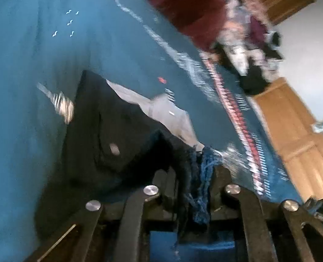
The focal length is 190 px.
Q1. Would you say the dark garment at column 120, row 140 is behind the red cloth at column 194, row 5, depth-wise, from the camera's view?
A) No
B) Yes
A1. A

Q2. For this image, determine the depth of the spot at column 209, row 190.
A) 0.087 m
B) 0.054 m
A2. A

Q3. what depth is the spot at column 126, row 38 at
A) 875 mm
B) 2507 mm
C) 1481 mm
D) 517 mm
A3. D

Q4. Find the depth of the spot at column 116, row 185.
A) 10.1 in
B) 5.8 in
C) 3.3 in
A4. A

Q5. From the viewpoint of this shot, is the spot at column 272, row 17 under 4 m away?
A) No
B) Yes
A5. B

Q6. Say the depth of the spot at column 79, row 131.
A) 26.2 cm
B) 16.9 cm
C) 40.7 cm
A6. A

